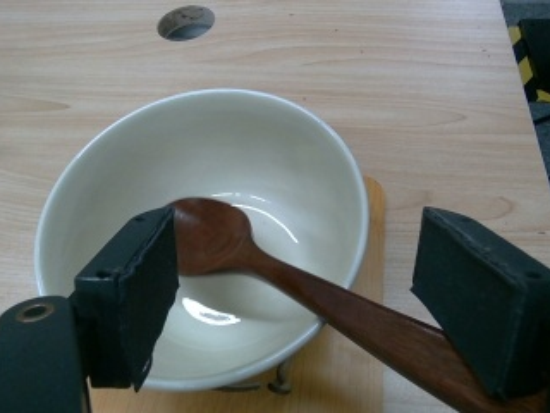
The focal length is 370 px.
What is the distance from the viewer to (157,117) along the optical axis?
0.165m

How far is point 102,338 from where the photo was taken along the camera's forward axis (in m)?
0.067

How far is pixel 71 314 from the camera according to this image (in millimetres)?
63

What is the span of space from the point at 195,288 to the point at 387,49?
21.8cm

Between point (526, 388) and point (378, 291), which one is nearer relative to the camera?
point (526, 388)

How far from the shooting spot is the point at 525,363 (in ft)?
0.223

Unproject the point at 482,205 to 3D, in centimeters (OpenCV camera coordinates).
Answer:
(11.1, 0.0, 20.3)

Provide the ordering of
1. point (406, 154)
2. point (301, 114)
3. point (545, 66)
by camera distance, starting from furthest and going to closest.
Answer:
point (545, 66)
point (406, 154)
point (301, 114)

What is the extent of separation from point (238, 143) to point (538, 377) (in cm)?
14.2

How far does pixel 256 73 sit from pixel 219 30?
6.5 cm

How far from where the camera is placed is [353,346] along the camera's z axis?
16.8 cm

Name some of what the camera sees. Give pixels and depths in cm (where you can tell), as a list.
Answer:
- white bowl [157,147]: 17.2 cm
- wooden spoon [260,258]

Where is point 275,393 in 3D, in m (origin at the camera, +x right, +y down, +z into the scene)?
(0.000, 0.080, 0.160)

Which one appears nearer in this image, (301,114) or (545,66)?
(301,114)

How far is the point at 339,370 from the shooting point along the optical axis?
0.163 metres

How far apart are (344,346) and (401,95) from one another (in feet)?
0.550

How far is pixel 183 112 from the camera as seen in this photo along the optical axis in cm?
16.7

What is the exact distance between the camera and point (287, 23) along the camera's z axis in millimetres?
300
